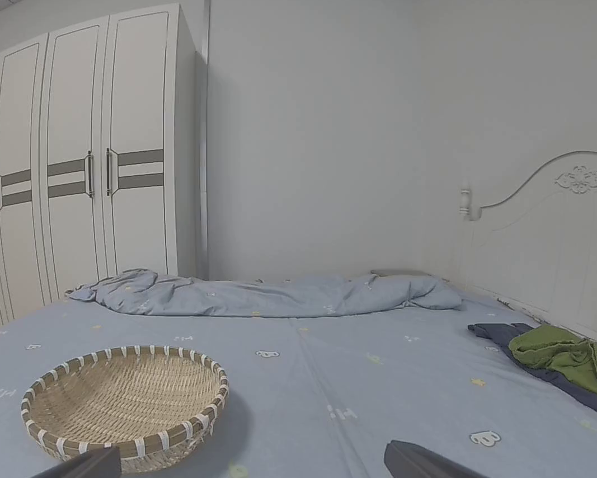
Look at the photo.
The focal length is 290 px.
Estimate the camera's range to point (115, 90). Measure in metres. 1.268
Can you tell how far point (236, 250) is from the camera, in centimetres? 190.8
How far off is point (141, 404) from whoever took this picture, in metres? 0.351
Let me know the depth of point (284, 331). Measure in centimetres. 75.0
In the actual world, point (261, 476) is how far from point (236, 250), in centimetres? 170.6
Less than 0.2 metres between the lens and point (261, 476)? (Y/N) N.
